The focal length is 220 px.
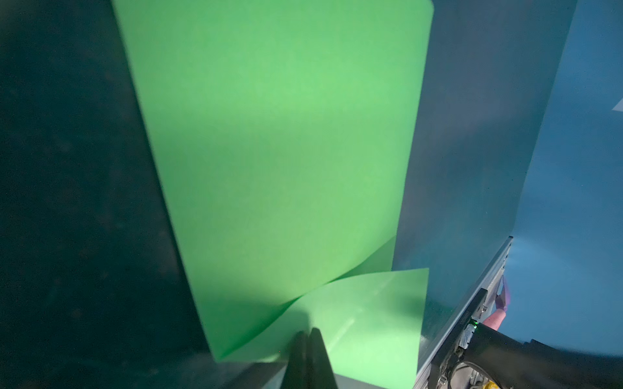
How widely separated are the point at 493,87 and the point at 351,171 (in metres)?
0.175

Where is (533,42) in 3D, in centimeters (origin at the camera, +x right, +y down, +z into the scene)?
(22.3, -15.1, 21.6)

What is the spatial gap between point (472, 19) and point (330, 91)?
0.396 ft

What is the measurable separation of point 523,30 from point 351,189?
9.29 inches

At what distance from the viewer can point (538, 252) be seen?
45.3 cm

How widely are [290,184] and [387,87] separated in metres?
0.057

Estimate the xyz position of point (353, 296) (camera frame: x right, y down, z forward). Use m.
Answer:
(0.022, 0.042, 0.108)

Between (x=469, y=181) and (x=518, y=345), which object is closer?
(x=469, y=181)

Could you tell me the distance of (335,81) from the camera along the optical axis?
0.071 meters

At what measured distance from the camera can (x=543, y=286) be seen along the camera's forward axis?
1.535 ft

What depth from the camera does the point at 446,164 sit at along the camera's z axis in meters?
0.152

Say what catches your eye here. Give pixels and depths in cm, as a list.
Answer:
- paper (286, 151): 6.7 cm

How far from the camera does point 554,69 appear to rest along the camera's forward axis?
1.070ft

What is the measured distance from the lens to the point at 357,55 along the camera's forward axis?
0.074 metres

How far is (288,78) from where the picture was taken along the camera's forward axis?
2.39 inches

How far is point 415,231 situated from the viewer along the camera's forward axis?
0.475 feet

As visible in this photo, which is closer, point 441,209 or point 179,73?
point 179,73

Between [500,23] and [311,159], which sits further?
[500,23]
